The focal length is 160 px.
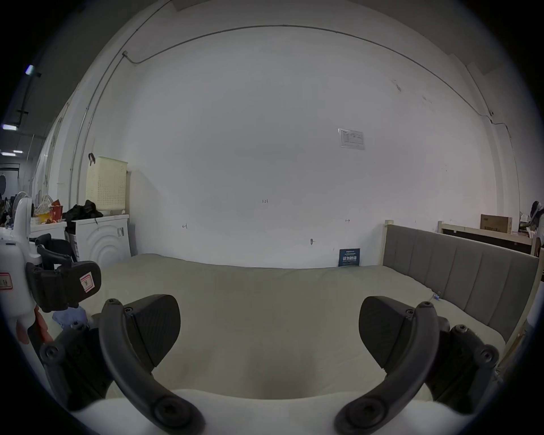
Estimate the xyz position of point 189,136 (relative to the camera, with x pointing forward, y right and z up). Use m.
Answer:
(1.117, -0.688, 0.674)

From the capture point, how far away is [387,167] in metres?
1.071

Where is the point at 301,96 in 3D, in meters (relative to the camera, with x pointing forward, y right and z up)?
(1.059, 0.241, 0.996)

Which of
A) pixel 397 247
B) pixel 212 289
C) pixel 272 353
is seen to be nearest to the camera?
pixel 272 353

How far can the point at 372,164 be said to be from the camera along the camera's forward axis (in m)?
1.077

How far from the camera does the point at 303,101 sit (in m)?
1.063

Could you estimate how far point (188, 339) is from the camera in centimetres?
36.8

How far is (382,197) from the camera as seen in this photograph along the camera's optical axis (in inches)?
42.79

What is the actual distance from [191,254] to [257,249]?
53.9cm

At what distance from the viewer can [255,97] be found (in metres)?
1.074

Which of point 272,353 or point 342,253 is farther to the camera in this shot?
point 342,253

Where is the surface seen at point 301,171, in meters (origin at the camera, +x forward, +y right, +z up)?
(1.106, 0.207, 0.329)

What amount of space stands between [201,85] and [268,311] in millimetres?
1801

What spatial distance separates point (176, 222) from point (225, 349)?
1.088 meters

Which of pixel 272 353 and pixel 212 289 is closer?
pixel 272 353

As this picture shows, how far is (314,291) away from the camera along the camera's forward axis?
2.426 feet

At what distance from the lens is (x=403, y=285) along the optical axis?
0.616 metres

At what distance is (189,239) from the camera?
1161 millimetres

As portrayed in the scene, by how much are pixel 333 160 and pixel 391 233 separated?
688mm

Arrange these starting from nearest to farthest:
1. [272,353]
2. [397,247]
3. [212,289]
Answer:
[272,353]
[212,289]
[397,247]

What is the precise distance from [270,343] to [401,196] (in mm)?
1418

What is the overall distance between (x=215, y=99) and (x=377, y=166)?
1473mm
